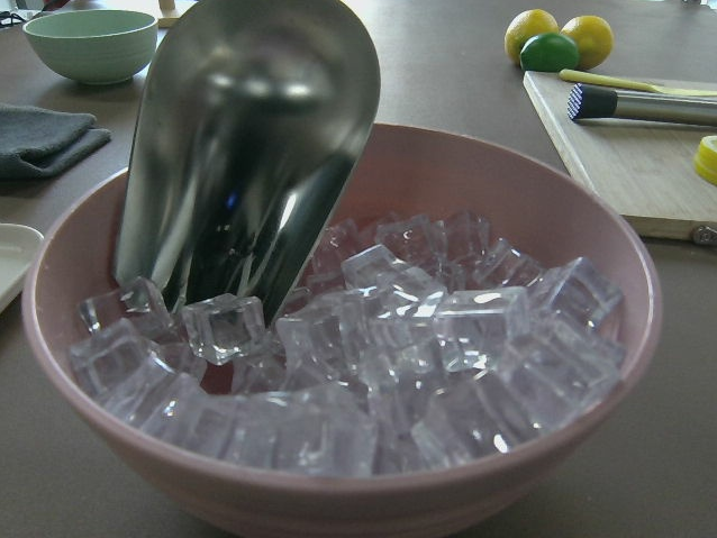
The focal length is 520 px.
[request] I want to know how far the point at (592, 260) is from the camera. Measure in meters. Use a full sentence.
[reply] The point at (592, 260) appears at a camera distance of 0.212 meters.
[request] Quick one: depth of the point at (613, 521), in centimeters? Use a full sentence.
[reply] From the viewpoint of this photo, the point at (613, 521) is 20.1 centimeters away.
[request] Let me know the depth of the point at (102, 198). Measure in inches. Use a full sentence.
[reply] Looking through the camera, the point at (102, 198) is about 8.1 inches away.
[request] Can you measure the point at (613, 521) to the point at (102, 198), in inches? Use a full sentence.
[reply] The point at (613, 521) and the point at (102, 198) sit about 9.3 inches from each other.
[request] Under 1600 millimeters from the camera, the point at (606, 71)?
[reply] yes
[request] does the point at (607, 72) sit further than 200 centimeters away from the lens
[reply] no
